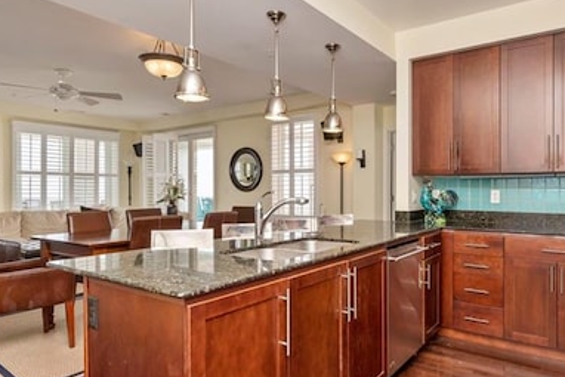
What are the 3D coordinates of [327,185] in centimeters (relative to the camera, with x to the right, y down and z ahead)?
(72, -4, 608)

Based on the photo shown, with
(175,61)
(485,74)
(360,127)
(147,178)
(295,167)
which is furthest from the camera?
(147,178)

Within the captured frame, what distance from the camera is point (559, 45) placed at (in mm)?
2831

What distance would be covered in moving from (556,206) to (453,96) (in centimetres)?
127

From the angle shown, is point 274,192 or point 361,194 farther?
point 274,192

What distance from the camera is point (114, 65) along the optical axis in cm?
510

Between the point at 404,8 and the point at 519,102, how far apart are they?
119cm

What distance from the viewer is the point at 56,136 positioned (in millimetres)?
7986

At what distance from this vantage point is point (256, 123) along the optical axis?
23.0 feet

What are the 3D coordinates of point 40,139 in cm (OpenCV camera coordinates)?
(-432, -88, 779)

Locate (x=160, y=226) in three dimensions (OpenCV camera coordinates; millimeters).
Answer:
(-1137, 369, 3974)

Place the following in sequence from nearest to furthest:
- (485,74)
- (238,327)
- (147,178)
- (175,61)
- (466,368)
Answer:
(238,327) → (466,368) → (485,74) → (175,61) → (147,178)

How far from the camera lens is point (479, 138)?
3206mm

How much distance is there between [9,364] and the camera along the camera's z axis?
3.01 meters

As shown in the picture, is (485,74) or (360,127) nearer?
(485,74)

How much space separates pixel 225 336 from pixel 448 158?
8.81 feet

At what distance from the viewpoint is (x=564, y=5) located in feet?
8.99

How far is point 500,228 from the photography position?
303 centimetres

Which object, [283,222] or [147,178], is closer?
[283,222]

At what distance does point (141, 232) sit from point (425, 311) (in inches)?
102

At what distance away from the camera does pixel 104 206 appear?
8321 millimetres

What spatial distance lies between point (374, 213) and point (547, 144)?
2723 millimetres

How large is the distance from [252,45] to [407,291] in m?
2.20
